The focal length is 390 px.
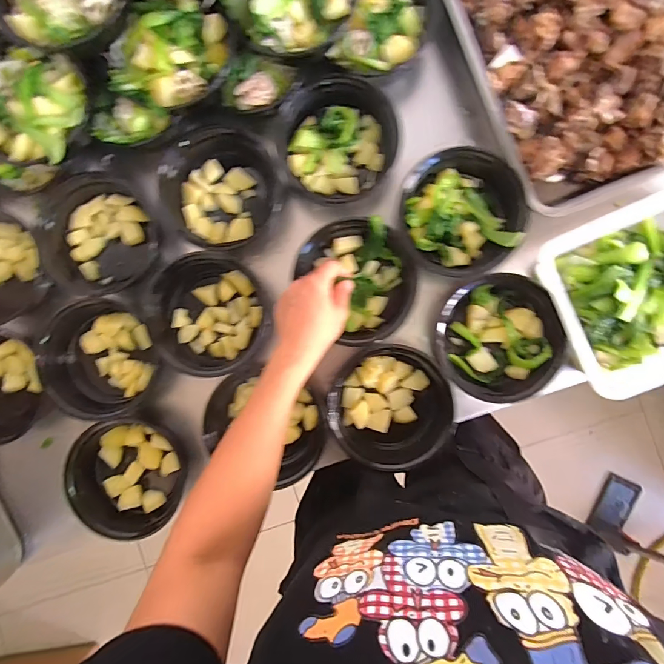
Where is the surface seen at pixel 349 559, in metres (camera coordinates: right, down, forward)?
(0.012, 0.152, 0.260)

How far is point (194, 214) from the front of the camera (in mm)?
561

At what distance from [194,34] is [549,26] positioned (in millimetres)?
452

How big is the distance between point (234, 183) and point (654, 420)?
1.516 meters

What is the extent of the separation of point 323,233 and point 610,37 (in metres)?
0.448

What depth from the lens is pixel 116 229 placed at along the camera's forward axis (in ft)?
1.866

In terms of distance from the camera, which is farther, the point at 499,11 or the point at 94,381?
the point at 94,381

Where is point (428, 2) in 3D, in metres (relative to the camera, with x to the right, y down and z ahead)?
(0.132, -0.451, 0.534)

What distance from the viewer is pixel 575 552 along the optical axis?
1.254 feet

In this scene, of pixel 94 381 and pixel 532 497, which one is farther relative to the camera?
pixel 94 381

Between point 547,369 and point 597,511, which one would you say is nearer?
point 547,369

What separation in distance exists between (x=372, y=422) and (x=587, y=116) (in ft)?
1.620

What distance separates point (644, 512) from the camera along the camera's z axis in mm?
1313

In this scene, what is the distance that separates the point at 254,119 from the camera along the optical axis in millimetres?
571

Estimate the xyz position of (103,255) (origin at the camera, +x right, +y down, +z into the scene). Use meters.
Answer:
(-0.342, -0.115, 0.583)

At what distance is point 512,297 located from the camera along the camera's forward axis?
0.539m

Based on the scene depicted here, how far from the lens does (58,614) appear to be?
1663mm

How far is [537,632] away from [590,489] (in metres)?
1.471

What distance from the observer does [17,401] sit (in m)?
0.654

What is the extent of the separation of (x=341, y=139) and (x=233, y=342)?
31.8 cm

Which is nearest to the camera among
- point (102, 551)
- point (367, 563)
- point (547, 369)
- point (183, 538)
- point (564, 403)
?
point (367, 563)

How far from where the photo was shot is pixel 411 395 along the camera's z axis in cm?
55.0

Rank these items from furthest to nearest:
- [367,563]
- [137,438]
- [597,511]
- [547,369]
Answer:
[597,511] → [137,438] → [547,369] → [367,563]
